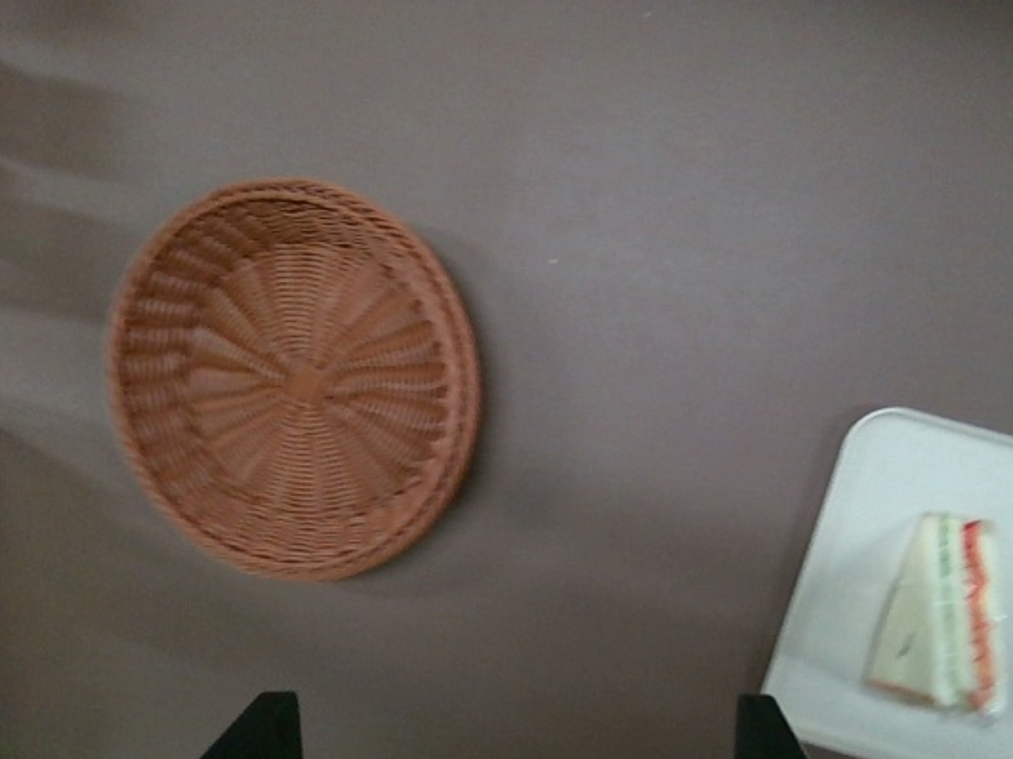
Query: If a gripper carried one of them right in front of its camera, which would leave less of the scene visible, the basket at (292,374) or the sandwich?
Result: the basket
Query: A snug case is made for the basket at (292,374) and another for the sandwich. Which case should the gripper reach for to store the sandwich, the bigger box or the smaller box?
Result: the smaller box
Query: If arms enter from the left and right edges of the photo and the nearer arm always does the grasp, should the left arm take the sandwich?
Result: no
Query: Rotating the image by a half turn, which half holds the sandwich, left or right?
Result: left
